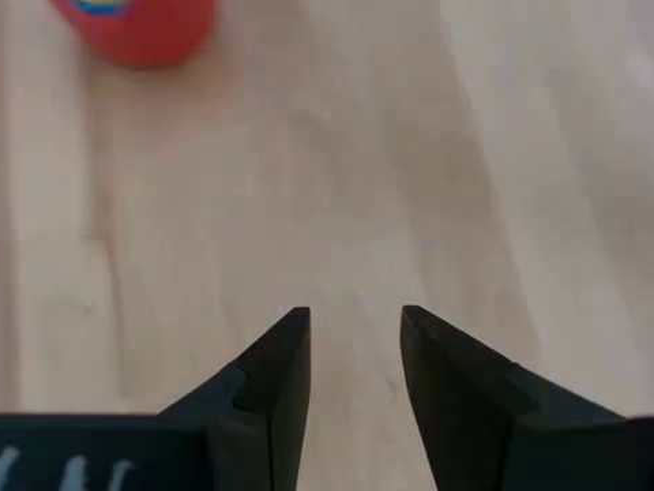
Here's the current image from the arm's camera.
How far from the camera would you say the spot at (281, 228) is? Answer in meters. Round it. It's about 0.21 meters away.
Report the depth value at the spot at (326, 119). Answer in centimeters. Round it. Roughly 23 centimeters.
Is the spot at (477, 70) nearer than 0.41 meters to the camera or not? Yes.
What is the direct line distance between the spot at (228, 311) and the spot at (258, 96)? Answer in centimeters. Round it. That's roughly 11 centimeters.
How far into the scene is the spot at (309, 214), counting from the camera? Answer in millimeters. Roughly 214 millimeters.
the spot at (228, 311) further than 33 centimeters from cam No.
